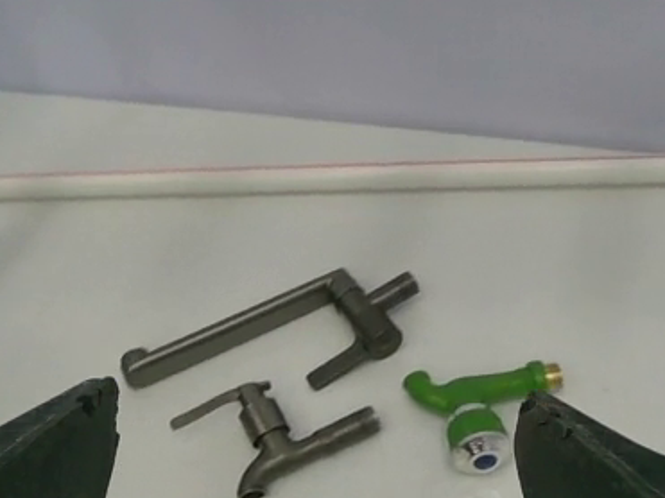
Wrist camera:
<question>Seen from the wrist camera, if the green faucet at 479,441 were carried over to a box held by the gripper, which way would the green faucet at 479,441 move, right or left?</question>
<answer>Left</answer>
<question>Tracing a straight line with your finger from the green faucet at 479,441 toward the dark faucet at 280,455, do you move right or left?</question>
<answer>Left</answer>
